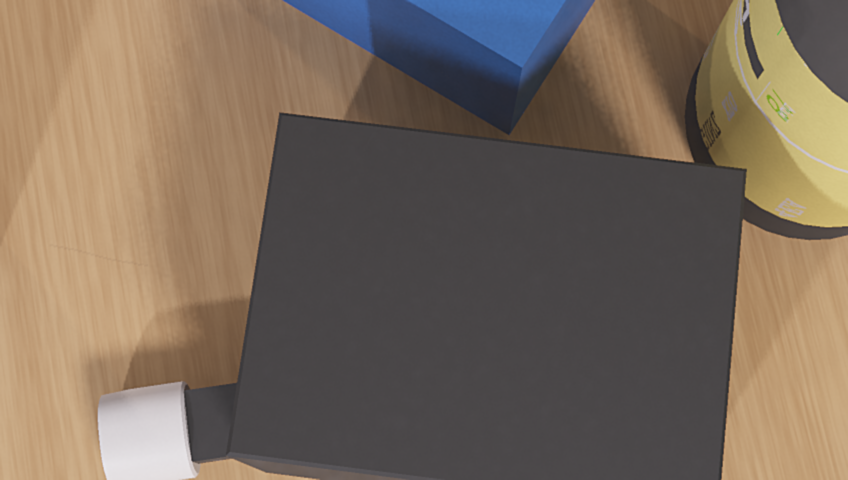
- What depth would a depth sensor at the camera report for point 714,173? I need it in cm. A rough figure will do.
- 27 cm
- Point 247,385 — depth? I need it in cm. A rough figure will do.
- 26 cm
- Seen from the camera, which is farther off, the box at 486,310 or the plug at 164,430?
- the plug
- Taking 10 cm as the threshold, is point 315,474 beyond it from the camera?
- yes
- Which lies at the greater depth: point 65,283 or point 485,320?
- point 65,283
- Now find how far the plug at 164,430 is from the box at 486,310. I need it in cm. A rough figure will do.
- 9 cm
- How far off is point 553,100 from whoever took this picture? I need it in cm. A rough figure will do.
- 34 cm
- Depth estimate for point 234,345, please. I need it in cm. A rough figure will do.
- 33 cm
